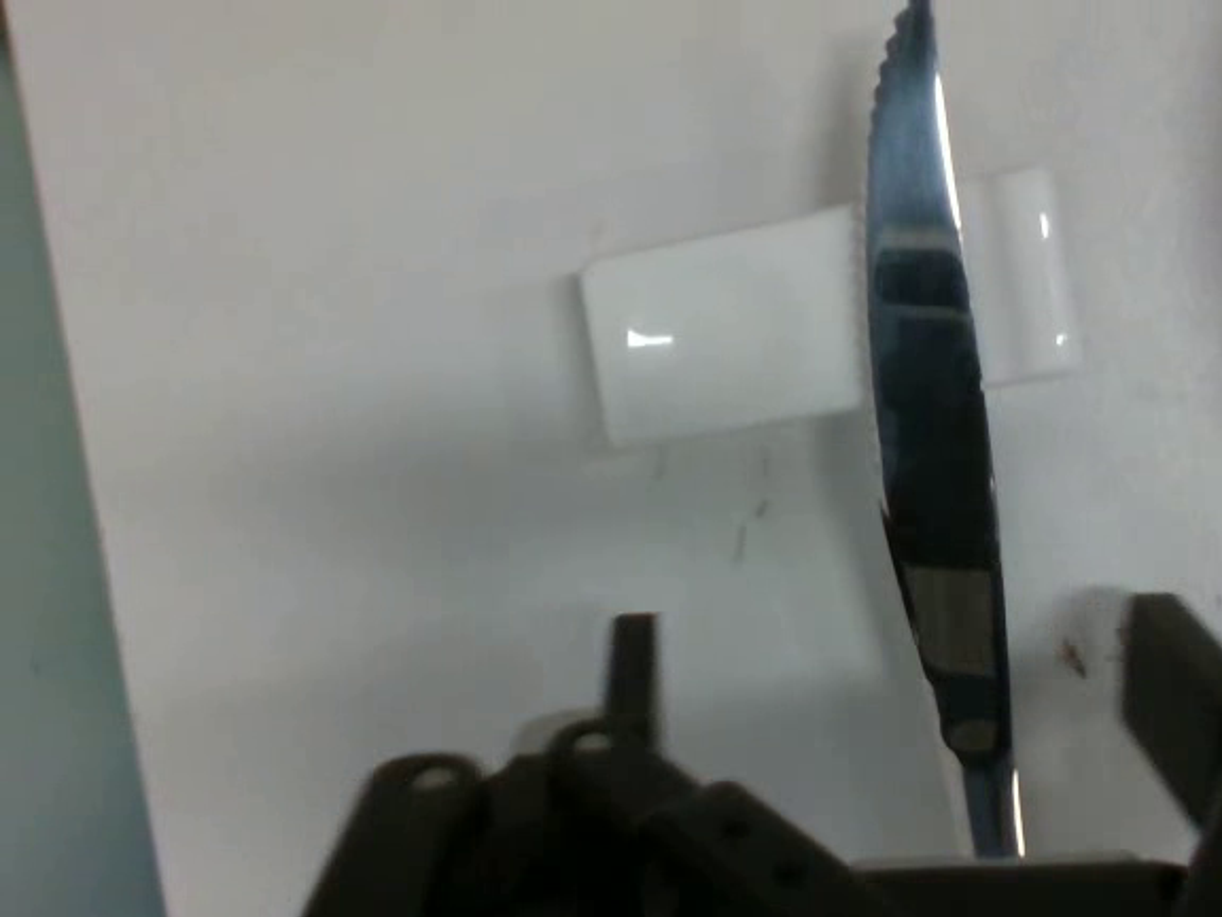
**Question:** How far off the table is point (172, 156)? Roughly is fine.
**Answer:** 0.00 meters

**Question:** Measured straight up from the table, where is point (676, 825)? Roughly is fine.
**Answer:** 0.10 meters

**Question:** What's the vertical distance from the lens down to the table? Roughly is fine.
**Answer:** 0.21 meters

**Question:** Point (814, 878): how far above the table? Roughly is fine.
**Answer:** 0.11 meters

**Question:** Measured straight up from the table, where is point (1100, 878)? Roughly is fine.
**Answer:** 0.10 meters

